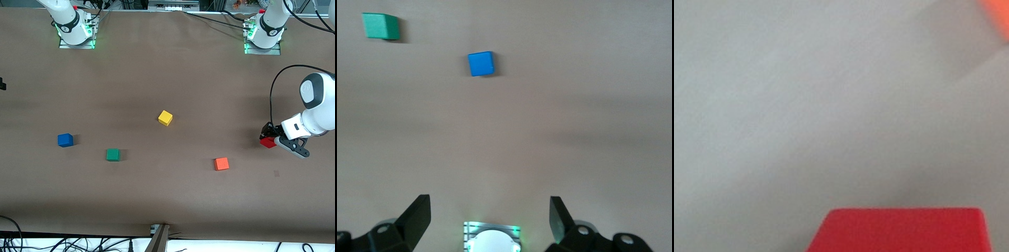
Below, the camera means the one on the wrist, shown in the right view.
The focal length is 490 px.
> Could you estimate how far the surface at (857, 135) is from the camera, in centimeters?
around 30.3 centimeters
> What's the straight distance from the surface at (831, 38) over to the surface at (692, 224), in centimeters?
around 13.1 centimeters
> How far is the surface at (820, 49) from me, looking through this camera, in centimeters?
around 30.1 centimeters
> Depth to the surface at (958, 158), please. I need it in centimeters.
around 30.7 centimeters
